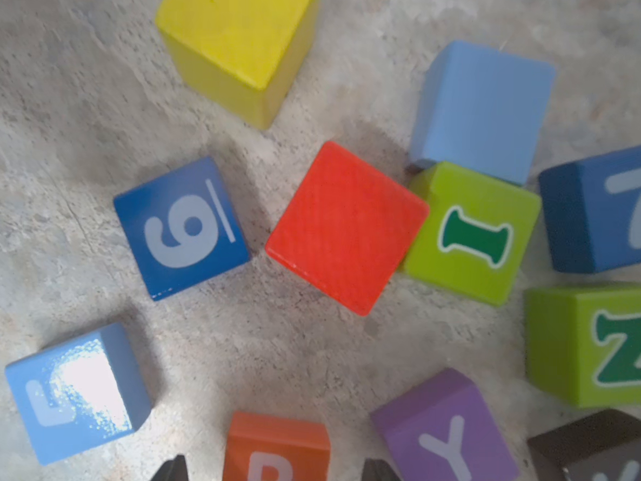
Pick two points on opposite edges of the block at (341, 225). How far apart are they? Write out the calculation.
Physical span ~ 3.0 cm
Edge pixels: (293, 195), (400, 262)
Apparent span = sqrt((400 - 293)**2 + (262 - 195)**2) = 126 px
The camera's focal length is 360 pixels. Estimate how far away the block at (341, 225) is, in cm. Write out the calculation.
Depth = focal length * physical span / apparent span = 360 * 3.0 / 126 = 8.6 cm
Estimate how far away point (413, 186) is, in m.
0.11
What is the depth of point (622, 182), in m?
0.10
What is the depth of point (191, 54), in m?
0.09
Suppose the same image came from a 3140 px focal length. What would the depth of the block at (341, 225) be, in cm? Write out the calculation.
Depth = focal length * physical span / apparent span = 3140 * 3.0 / 126 = 74.8 cm
